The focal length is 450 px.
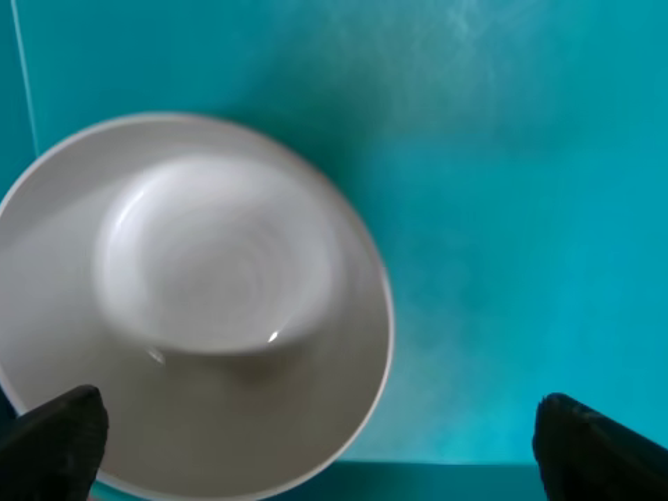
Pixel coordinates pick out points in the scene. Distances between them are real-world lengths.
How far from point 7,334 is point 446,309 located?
0.480 feet

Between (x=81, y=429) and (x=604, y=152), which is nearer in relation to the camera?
(x=81, y=429)

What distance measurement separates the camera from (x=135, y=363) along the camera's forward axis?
0.170 meters

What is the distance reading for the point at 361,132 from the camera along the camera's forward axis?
15.8cm

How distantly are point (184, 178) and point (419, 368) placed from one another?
11.5cm

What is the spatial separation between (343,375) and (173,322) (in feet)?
0.227

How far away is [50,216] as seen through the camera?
0.431 ft

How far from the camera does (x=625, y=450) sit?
7.0 cm

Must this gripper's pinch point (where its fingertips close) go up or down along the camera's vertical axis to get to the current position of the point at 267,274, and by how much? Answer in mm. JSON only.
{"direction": "up", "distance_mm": 25}

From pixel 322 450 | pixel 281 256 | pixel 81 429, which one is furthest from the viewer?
pixel 281 256

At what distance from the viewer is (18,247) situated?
0.127 meters

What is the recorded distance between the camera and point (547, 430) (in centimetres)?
9.2

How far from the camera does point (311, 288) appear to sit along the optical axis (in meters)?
0.169

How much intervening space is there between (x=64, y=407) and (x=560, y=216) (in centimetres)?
16.0

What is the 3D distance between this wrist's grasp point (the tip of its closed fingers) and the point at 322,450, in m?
0.059

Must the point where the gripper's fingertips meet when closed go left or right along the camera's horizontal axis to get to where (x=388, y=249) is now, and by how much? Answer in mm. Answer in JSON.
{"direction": "right", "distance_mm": 23}

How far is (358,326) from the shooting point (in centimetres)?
15.6

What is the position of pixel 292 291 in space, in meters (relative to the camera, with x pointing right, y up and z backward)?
(-0.016, -0.015, -0.170)

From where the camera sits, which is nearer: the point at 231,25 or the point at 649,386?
the point at 231,25

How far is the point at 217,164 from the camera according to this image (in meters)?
0.154

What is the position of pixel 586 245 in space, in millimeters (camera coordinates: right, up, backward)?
(92, 2, -167)

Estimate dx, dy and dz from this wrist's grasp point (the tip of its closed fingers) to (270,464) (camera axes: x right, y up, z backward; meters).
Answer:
(-0.018, -0.038, -0.056)

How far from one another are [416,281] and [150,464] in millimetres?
112

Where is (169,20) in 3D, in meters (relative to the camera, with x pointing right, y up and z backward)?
(-0.055, 0.077, -0.149)

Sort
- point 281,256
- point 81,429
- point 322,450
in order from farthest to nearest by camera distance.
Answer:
point 281,256 > point 322,450 > point 81,429

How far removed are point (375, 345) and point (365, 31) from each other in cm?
10.3

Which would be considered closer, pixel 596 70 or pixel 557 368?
pixel 596 70
